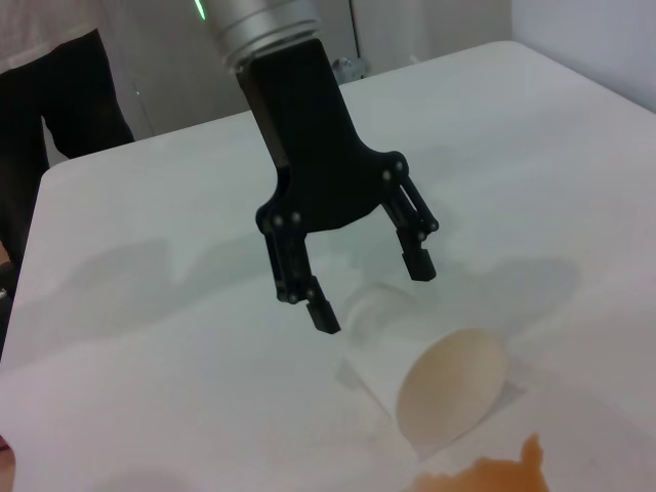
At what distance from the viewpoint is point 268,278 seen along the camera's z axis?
498 millimetres

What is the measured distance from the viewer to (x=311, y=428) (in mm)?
376

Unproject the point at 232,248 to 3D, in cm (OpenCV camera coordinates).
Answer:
(-8.9, 0.1, 53.9)

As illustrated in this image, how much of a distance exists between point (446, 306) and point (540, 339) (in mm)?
67

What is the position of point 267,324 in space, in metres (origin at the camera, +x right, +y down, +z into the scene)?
(-0.050, 0.056, 0.454)

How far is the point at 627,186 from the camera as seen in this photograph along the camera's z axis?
1.716ft

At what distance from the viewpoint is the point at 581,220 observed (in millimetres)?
496

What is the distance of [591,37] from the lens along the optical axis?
669 millimetres

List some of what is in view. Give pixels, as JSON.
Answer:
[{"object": "dark-clothed person", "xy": [63, 114]}, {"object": "white paper cup", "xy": [442, 391]}]

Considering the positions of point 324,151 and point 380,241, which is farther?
point 380,241

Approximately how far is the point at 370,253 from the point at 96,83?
2.964 ft

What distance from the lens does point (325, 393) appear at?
39.6 cm

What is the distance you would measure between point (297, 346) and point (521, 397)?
15.0cm

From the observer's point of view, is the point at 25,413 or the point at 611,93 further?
the point at 611,93

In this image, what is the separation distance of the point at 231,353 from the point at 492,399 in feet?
0.59

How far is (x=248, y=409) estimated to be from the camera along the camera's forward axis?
39.4 centimetres

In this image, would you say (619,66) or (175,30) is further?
(175,30)

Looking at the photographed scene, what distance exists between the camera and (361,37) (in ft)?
5.99
